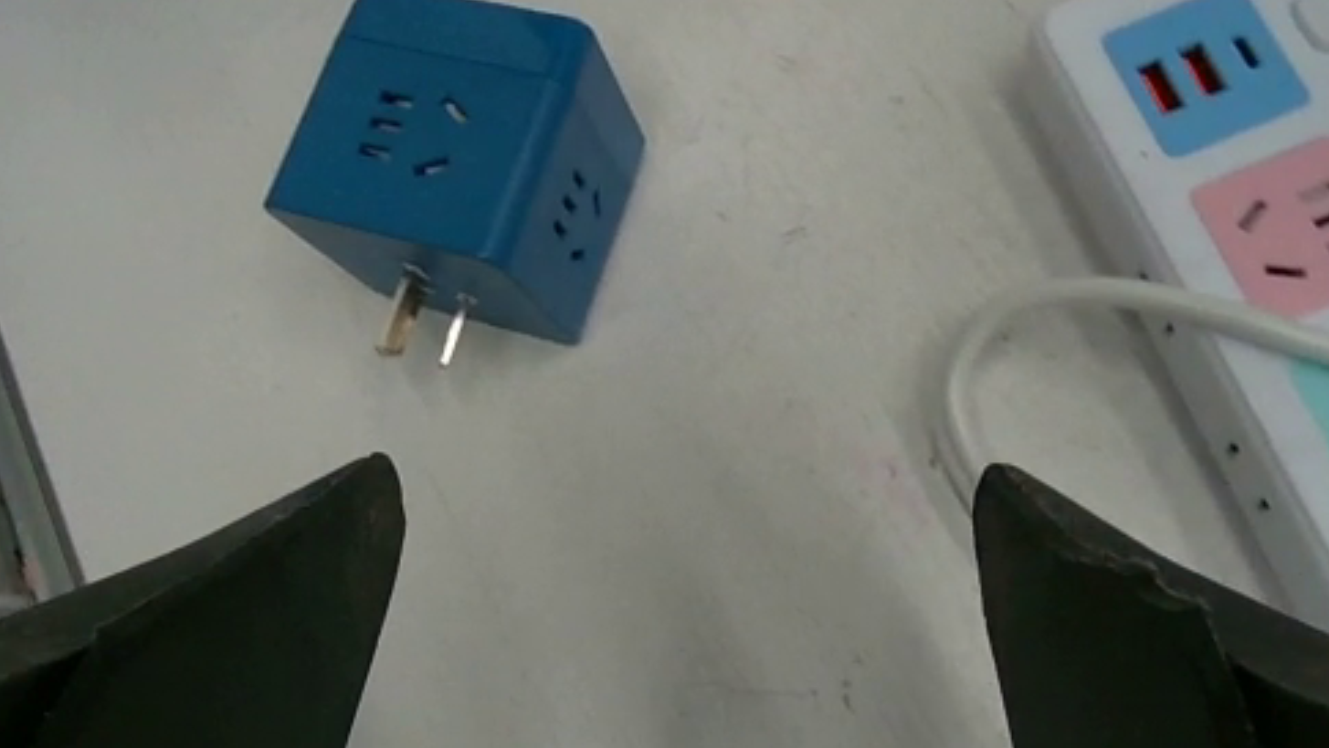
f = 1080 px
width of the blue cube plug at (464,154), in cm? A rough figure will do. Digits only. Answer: 8
